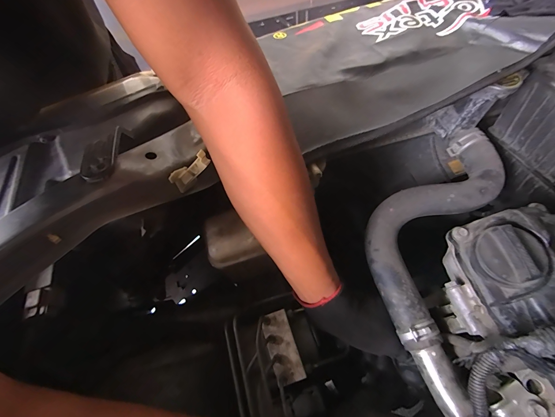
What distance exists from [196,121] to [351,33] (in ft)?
1.134

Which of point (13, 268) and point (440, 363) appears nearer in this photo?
point (13, 268)

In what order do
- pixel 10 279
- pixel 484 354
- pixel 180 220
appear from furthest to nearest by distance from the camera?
1. pixel 180 220
2. pixel 484 354
3. pixel 10 279

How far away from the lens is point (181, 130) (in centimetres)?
32.2

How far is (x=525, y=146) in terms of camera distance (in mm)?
362

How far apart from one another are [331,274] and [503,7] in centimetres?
46.4

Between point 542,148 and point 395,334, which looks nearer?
point 395,334

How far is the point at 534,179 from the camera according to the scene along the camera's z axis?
0.361 meters

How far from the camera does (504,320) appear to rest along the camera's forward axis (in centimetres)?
25.5

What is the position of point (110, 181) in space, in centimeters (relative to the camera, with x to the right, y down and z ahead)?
(-14.7, -2.4, 23.8)

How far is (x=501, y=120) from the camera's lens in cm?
39.0

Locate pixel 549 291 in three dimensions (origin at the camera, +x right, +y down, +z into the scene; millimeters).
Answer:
(229, 70, 228)

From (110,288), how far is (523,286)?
27.68 inches

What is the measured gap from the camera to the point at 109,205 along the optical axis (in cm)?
23.6

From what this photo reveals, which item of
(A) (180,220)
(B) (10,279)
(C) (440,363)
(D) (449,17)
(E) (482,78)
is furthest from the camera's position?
(A) (180,220)

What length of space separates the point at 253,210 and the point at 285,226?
0.109ft

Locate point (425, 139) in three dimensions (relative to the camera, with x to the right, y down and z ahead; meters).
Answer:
(0.242, -0.113, 0.443)

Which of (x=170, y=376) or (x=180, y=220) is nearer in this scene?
(x=170, y=376)

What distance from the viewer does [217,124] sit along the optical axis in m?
0.212

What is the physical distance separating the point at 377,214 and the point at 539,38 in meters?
0.264

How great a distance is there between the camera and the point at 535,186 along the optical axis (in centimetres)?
36.3

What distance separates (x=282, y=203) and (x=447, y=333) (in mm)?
244

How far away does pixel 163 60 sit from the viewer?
180 millimetres
